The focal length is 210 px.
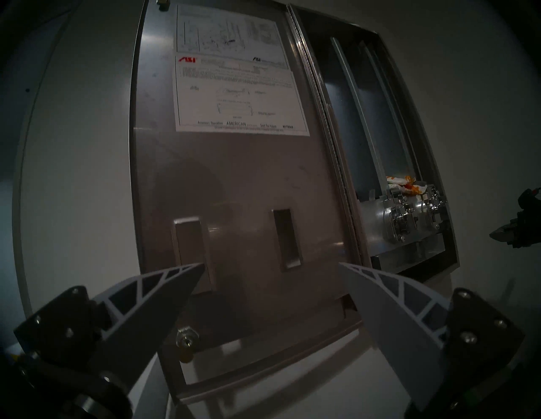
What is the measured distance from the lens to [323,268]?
0.972 feet

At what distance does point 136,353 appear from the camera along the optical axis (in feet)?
0.198

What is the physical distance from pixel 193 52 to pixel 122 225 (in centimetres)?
35.7

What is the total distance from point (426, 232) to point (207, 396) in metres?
0.477

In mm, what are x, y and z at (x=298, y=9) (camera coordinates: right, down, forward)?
(64, -457, 390)

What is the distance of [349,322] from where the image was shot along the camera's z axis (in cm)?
30.3

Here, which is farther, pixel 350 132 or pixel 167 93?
pixel 350 132

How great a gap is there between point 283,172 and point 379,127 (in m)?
0.363

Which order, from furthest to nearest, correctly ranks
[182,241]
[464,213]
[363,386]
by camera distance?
[464,213], [363,386], [182,241]

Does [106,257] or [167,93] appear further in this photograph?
[106,257]

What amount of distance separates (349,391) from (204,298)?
32.1 cm

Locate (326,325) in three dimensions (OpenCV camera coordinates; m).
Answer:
(0.082, 0.169, 0.286)

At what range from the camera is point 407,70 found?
61.2 cm

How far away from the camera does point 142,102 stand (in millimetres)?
231

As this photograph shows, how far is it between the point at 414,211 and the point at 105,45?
0.930 metres

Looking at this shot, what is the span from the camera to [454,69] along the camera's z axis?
57.2cm

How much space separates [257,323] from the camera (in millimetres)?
240

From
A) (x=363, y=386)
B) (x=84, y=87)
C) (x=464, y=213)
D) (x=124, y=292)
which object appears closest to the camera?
(x=124, y=292)

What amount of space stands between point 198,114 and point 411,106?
1.632ft

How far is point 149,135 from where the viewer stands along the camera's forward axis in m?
0.228

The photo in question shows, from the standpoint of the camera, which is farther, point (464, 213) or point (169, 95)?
point (464, 213)

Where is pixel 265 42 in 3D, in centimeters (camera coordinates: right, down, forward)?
(-0.7, -31.1, 34.3)

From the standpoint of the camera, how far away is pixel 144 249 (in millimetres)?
205
